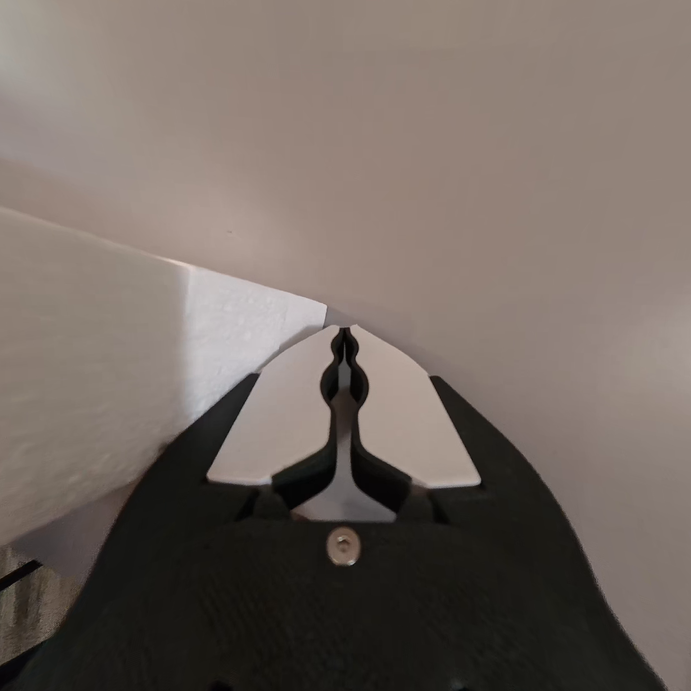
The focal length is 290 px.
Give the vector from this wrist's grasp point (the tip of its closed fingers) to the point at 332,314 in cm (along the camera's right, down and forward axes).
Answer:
(-0.7, -1.0, 1.4)

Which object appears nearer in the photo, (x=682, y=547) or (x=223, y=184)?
(x=682, y=547)

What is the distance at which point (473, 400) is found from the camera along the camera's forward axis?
0.468 ft

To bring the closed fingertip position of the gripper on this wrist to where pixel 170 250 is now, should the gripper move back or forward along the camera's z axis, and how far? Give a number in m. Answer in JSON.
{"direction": "forward", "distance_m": 0.041}

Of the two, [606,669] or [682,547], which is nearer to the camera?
[606,669]

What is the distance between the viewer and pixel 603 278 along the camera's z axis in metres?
0.13

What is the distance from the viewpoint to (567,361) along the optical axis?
13.1 centimetres

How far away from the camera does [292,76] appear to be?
16.1 cm

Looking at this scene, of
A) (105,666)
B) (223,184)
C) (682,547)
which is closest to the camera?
(105,666)

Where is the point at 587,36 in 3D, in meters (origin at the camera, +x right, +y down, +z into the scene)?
(0.104, -0.133, 0.124)

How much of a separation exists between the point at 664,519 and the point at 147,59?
37.2cm

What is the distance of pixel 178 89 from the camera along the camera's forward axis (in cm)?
18.0

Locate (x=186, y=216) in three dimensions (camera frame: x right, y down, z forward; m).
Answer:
(-0.100, -0.081, 0.182)

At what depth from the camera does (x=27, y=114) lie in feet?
0.70

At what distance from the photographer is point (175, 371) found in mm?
71

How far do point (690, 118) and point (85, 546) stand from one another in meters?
0.42

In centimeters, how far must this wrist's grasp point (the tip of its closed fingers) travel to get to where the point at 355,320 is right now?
1.4

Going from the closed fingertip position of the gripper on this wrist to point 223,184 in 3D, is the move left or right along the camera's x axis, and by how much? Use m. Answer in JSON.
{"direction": "left", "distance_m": 0.073}

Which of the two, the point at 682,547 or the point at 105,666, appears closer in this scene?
the point at 105,666

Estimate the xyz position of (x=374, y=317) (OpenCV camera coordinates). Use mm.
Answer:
(15, -15, 154)

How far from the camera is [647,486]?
0.410 ft

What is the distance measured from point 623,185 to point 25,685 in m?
0.21

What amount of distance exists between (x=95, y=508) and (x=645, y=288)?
0.35 metres

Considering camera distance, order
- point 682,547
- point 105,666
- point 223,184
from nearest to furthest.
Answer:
point 105,666, point 682,547, point 223,184

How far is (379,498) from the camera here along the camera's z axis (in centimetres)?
7.4

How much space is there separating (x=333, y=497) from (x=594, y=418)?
0.13 m

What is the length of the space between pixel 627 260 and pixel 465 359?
78 millimetres
